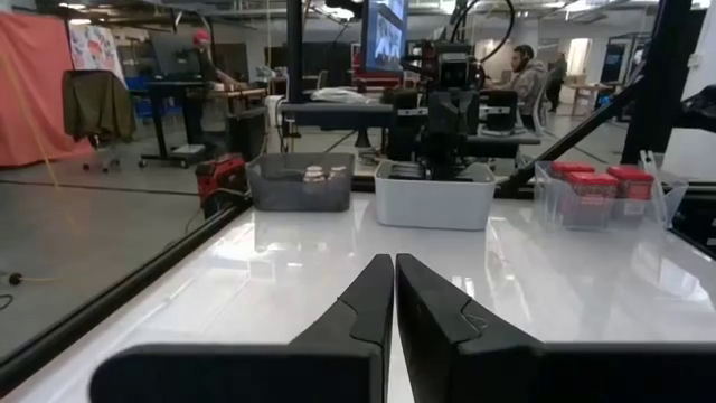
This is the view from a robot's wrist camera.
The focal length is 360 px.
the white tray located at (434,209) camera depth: 57.3cm
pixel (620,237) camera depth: 55.2cm
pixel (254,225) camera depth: 61.1cm
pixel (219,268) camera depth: 48.0cm
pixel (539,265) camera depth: 47.9cm
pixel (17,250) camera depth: 241.7cm
